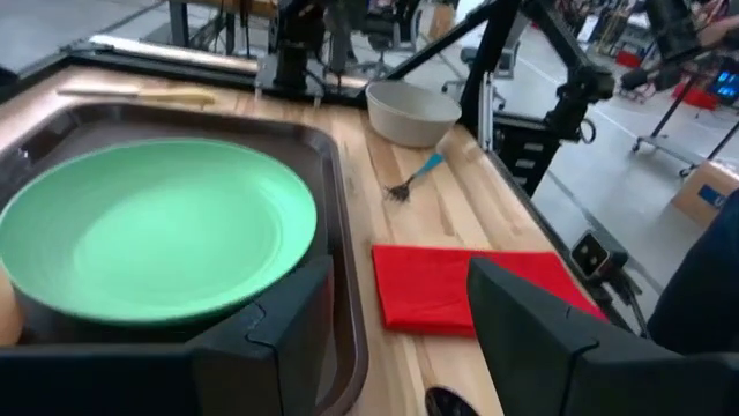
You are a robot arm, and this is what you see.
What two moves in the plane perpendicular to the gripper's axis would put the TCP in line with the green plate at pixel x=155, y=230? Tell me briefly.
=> It's 224 millimetres to the left and 87 millimetres down.
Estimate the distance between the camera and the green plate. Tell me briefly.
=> Its depth is about 366 millimetres.
